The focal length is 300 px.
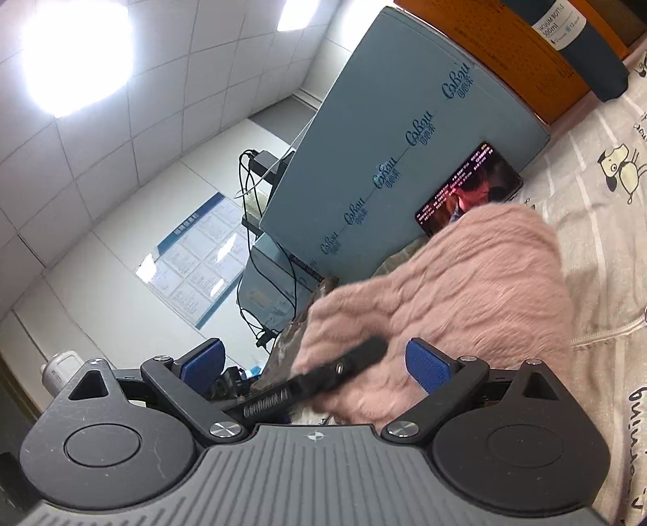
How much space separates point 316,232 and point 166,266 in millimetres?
2280

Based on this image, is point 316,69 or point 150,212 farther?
point 316,69

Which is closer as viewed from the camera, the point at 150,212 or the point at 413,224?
the point at 413,224

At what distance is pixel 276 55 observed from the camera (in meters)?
2.787

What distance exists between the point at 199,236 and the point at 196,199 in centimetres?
41.0

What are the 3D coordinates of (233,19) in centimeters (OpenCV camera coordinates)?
(-68.0, -211.5, 182.5)

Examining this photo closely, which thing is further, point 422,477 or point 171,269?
point 171,269

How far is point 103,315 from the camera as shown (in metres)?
2.049

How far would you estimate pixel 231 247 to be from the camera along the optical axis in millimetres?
2726

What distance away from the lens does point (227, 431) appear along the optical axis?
2.23 inches

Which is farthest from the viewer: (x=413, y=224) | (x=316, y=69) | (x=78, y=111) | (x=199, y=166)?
(x=316, y=69)

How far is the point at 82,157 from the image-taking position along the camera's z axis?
1.606 metres

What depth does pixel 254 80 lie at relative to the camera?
9.527ft

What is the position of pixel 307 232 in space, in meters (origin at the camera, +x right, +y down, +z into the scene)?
(-0.013, -0.071, 0.559)

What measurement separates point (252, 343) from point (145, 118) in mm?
2099

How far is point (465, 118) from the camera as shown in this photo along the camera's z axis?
1.053 feet

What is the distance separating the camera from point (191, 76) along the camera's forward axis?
80.29 inches

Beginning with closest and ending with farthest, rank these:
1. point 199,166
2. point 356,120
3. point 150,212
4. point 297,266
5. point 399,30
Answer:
point 399,30
point 356,120
point 297,266
point 150,212
point 199,166

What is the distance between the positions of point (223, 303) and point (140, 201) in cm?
131.4

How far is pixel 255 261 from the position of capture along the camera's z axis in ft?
2.406

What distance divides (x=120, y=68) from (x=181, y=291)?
1841 mm

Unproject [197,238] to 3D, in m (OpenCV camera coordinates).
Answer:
(-1.079, -0.287, 2.629)

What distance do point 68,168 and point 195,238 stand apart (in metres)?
1.349
